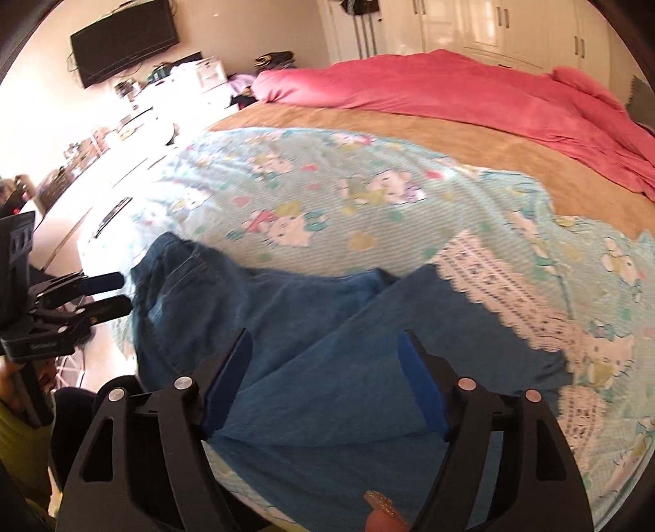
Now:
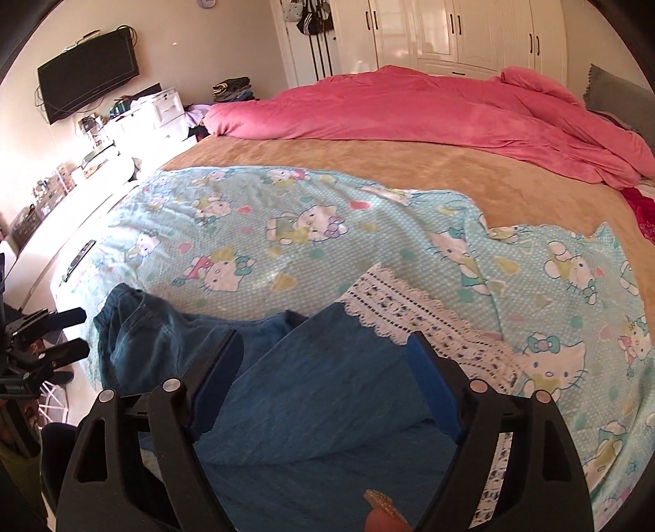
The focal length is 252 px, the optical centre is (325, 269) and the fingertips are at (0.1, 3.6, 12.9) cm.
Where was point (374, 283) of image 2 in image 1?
[463, 249]
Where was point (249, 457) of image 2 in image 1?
[333, 435]
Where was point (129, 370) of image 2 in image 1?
[174, 328]
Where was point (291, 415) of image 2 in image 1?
[389, 384]
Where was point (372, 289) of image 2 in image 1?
[462, 254]
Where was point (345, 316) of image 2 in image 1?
[437, 280]
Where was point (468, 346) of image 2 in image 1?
[548, 321]
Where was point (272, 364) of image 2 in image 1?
[364, 325]
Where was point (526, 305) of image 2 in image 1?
[588, 292]
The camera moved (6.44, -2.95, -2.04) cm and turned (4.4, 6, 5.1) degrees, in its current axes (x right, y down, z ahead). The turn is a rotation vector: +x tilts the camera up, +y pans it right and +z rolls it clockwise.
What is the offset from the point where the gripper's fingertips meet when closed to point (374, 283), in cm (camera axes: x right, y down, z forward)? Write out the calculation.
Match in image 1: (463, 249)
Lens distortion: too large to triangulate
Depth: about 27.7 cm
Right of the camera = (x - centre x) * depth / focal length = (374 - 325) * 27.7 / 252 = 5.4 cm
Down from the camera = (y - centre y) * depth / focal length = (283 - 269) * 27.7 / 252 = 1.5 cm
Offset = (right, down, depth) - fingertips = (5.4, 1.5, 27.7) - (0.1, 3.6, 12.9) = (5.3, -2.1, 14.8) cm
Between the fingers? no
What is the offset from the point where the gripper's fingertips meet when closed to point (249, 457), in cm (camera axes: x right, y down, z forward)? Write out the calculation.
Match in image 1: (333, 435)
Lens distortion: too large to triangulate
Depth: about 16.8 cm
Right of the camera: about -6.7 cm
Down from the camera: about 16.6 cm
Offset = (right, down, depth) - fingertips = (-6.7, 16.6, 16.8) - (0.1, 3.6, 12.9) = (-6.8, 13.0, 3.9) cm
Between the fingers? no
